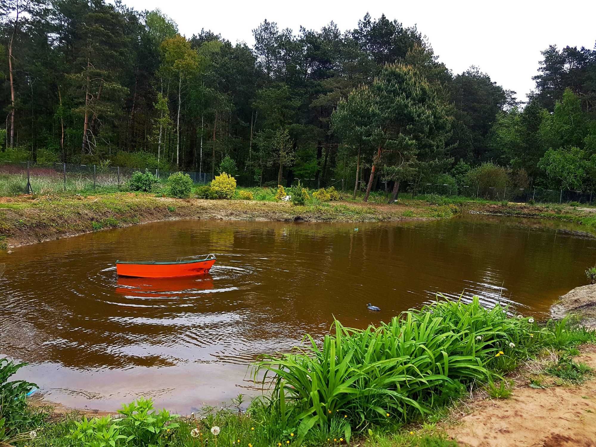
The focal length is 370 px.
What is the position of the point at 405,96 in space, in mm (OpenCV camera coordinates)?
(9429, -11099, 32062)

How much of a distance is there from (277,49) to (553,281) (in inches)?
1744

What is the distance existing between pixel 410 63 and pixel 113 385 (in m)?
38.7

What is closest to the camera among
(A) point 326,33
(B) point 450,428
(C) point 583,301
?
(B) point 450,428

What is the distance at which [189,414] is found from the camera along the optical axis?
14.7ft

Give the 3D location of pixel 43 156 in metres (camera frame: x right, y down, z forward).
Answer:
(-24.80, -6.55, 35.72)

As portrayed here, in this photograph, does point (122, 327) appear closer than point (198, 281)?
Yes

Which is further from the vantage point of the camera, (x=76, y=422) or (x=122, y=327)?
(x=122, y=327)

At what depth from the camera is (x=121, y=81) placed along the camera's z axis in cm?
4147

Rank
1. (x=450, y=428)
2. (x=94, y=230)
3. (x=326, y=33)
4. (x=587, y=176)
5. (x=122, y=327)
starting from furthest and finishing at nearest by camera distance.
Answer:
1. (x=326, y=33)
2. (x=587, y=176)
3. (x=94, y=230)
4. (x=122, y=327)
5. (x=450, y=428)

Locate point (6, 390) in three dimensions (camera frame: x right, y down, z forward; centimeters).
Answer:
(-297, 170, 373)

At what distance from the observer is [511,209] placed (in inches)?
1527

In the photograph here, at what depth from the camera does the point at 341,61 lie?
136 ft

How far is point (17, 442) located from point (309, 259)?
10756 mm

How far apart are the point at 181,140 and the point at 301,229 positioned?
110ft

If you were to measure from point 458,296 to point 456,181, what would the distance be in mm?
42597

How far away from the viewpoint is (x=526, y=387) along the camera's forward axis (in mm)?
3791

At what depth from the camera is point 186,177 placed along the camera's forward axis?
85.2 feet

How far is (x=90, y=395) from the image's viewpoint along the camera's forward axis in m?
4.92

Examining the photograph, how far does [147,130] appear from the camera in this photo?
47.9m

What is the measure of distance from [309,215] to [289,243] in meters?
9.32

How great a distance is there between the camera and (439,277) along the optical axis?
11.9 meters
